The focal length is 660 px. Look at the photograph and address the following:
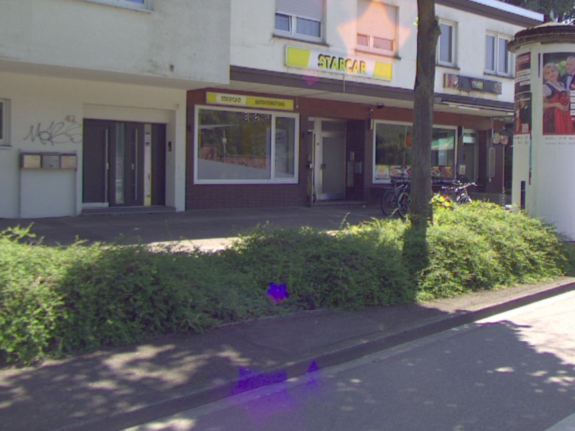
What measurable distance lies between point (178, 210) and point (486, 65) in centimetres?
1159

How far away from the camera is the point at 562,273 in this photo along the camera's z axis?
9823 millimetres

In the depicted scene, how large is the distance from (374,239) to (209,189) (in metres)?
9.25

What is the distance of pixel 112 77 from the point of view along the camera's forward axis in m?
14.4

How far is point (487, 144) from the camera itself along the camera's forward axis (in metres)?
25.5

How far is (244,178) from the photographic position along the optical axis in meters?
18.1

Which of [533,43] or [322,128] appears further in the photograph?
[322,128]

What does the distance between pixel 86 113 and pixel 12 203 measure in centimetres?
267

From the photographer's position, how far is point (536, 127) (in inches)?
477

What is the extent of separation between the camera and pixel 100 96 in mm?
15252

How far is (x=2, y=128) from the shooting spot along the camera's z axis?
14138 mm

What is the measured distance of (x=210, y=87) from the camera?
1729cm

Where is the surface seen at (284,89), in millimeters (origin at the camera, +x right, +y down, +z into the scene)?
(-84, -3322, 17898)

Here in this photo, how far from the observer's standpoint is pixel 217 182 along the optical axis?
57.8ft

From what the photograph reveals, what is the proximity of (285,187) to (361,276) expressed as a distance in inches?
468

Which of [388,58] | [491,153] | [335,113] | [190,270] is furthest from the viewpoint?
[491,153]

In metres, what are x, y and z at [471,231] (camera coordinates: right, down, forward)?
(2.58, 0.22, 9.26)

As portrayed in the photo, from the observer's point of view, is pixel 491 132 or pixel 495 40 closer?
pixel 495 40

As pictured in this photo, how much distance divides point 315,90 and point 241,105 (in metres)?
2.07

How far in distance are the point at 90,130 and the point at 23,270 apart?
10.6 meters

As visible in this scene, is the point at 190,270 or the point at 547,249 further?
the point at 547,249

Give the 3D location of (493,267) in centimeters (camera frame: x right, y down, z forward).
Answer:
(275, 67, 883)

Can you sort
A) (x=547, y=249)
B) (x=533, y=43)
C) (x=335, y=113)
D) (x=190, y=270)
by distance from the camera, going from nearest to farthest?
(x=190, y=270) → (x=547, y=249) → (x=533, y=43) → (x=335, y=113)
